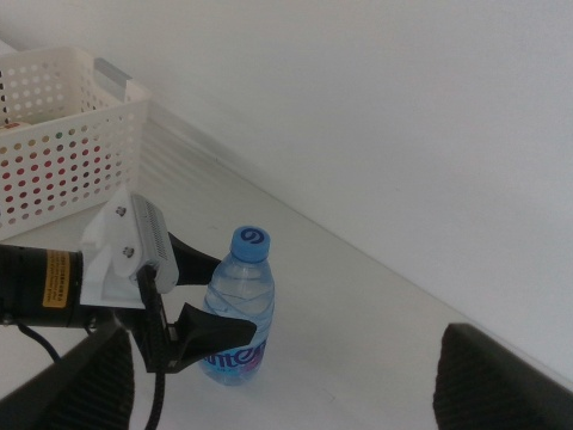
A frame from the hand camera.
Q1. Pixel (226, 345) from pixel (450, 180), distance? Report lengths in millimeters. Roughly is fine.
A1. 316

Q2. Range to pixel (123, 362)? Report lengths in millimeters. Roughly is fine.
A2. 107

Q3. Between pixel (74, 35) and pixel (123, 362), how far is it? Report lengths in millimeters. Roughly is fine.
A3. 947

Q4. Give me the depth of pixel (450, 180). Report lengths in millimeters. Roughly is fine.
A4. 592

Q5. Work out which of pixel (226, 345) and pixel (552, 352) is closer to the camera.
A5. pixel (226, 345)

